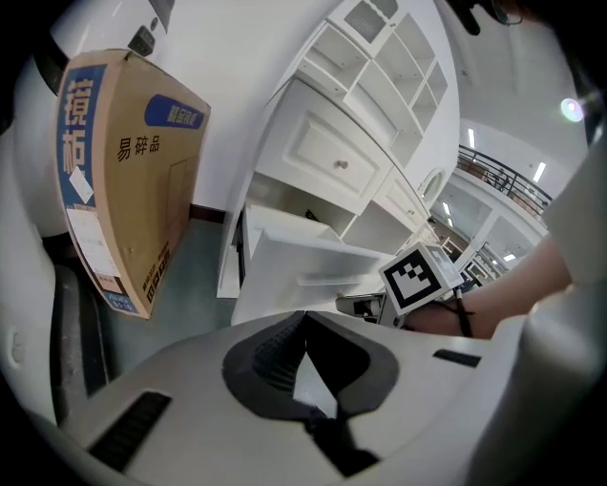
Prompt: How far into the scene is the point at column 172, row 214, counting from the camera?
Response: About 450 mm

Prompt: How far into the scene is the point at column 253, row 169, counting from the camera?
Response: About 285 mm

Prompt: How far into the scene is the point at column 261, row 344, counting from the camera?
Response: About 62 mm

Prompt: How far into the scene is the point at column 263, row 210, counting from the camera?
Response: About 389 mm

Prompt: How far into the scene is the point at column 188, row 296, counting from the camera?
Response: About 459 mm

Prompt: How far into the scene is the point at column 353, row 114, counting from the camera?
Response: About 261 mm

